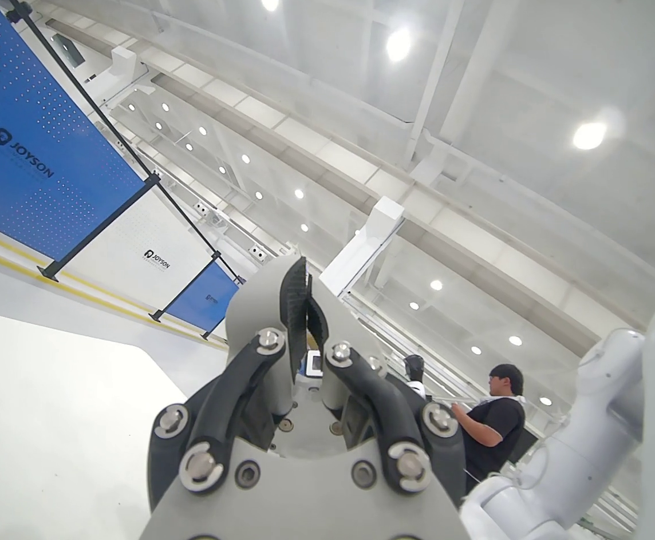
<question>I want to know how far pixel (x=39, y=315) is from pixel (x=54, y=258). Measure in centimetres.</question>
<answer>about 73 centimetres</answer>
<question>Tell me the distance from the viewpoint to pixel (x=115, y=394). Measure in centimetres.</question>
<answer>about 41 centimetres</answer>
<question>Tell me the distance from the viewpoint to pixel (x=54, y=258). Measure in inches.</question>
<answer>about 76 inches</answer>
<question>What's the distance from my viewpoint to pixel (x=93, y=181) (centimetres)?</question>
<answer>about 188 centimetres</answer>
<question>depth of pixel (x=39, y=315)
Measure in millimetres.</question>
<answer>about 1440 millimetres</answer>
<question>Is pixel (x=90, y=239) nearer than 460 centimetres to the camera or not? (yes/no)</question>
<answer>yes</answer>
